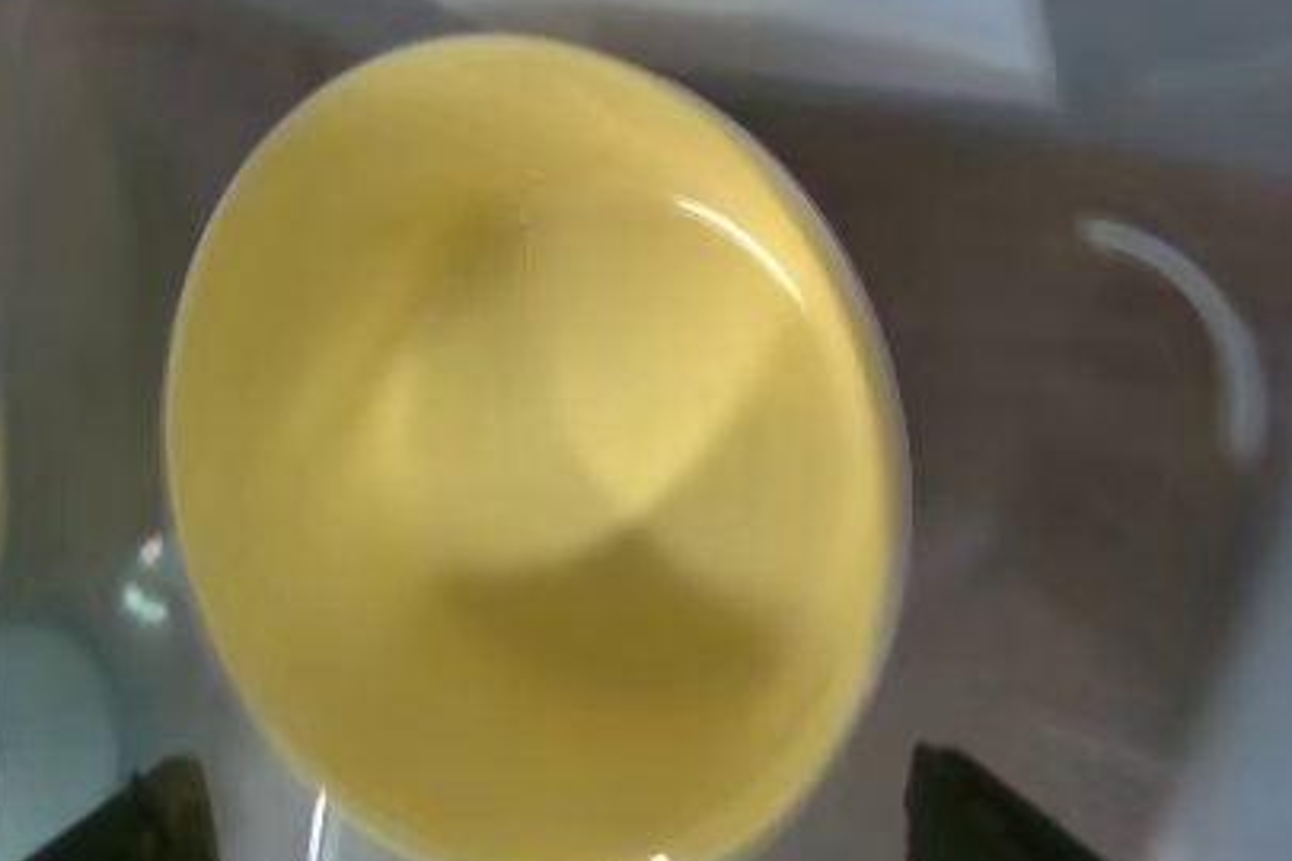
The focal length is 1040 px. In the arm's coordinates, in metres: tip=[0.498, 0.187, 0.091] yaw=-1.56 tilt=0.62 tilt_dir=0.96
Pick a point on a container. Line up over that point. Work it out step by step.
Container: at (1153, 100)
Spot straight below the gripper: (793, 617)
Gap right in the picture ≈ 0.046 m
Gap up in the picture ≈ 0.078 m
Picture right, in the arm's axes = (cos(yaw), sin(yaw)) = (cos(-1.56), sin(-1.56)) = (0.011, -1.000)
Picture up, in the arm's axes = (-sin(yaw), cos(yaw)) = (1.000, 0.011)
Move = gap right × picture right + gap up × picture up = 0.046 × (0.011, -1.000) + 0.078 × (1.000, 0.011) = (0.079, -0.045) m
Target = tip + move = (0.498, 0.187) + (0.079, -0.045) = (0.577, 0.142) m
Length of the move = √(0.079² + (-0.045)²) = 0.091 m
Lined up before moving (within 0.02 m)? 0.091 ≥ 0.02, so no
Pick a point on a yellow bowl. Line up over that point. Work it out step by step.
Yellow bowl: at (534, 463)
Spot straight below the gripper: (793, 617)
Gap right in the picture ≈ -0.052 m
Gap up in the picture ≈ 0.021 m
Picture right, in the arm's axes = (cos(yaw), sin(yaw)) = (cos(-1.56), sin(-1.56)) = (0.011, -1.000)
Picture up, in the arm's axes = (-sin(yaw), cos(yaw)) = (1.000, 0.011)
Move = gap right × picture right + gap up × picture up = -0.052 × (0.011, -1.000) + 0.021 × (1.000, 0.011) = (0.020, 0.052) m
Target = tip + move = (0.498, 0.187) + (0.020, 0.052) = (0.518, 0.239) m
Length of the move = √(0.020² + 0.052²) = 0.056 m
Lined up before moving (within 0.02 m)? 0.056 ≥ 0.02, so no
